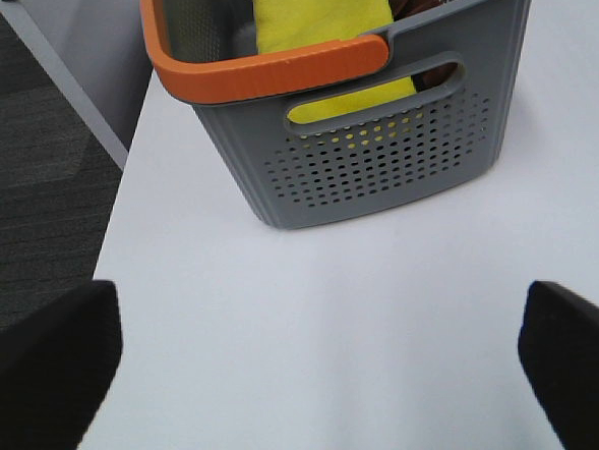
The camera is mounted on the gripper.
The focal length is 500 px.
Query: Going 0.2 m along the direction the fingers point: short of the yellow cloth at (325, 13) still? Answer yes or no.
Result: Yes
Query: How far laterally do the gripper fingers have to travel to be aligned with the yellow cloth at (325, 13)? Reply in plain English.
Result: Estimate: 0.008 m right.
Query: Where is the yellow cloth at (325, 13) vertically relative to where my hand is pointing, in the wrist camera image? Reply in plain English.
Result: A correction of 0.053 m up.
